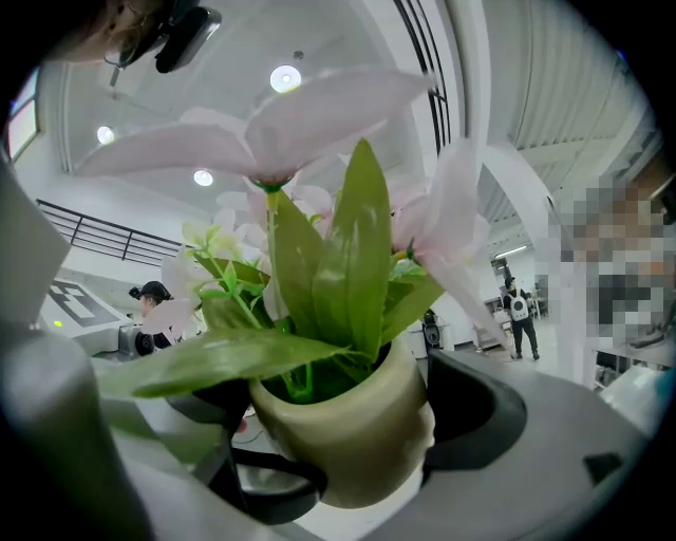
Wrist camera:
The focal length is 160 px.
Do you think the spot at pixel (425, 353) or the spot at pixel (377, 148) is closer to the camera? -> the spot at pixel (425, 353)
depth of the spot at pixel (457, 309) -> 3.61m
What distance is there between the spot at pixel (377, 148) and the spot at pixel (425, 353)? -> 5.88m
